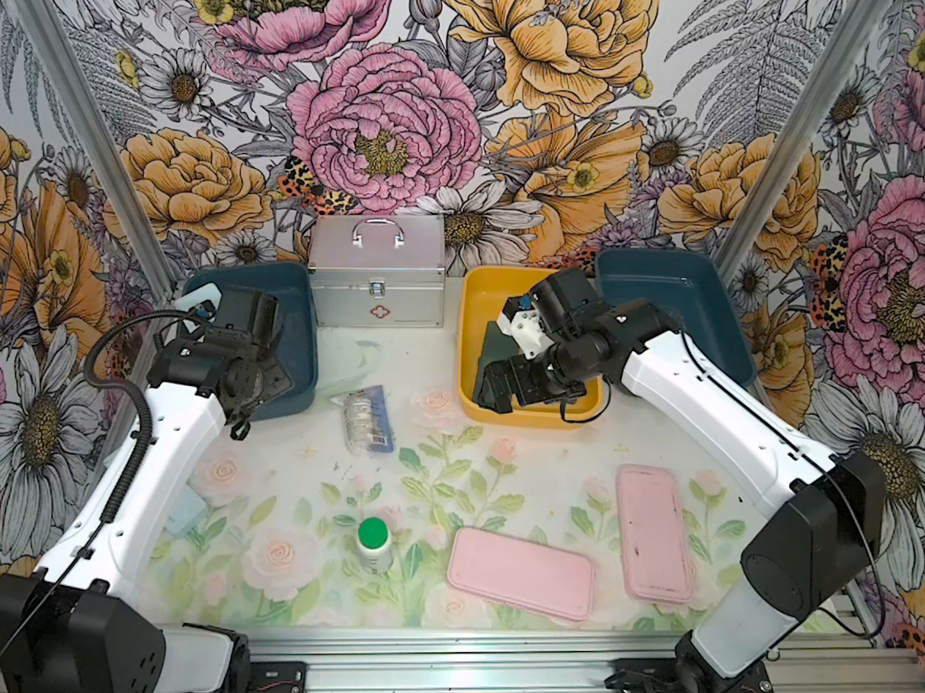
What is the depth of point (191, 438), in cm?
49.7
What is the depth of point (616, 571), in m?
0.855
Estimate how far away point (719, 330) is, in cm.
113.8
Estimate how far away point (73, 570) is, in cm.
41.3
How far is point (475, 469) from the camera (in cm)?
96.7
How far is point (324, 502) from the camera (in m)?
0.929
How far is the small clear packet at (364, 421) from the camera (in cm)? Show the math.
Physical size ≈ 12.2 cm
Edges: (355, 389), (374, 453)
Apparent size = √((374 − 355)² + (453 − 389)²) = 67 px
Focal length ≈ 580 px
Depth = focal length × physical size ÷ apparent size = 580 × 12.2 ÷ 67 = 105.6 cm
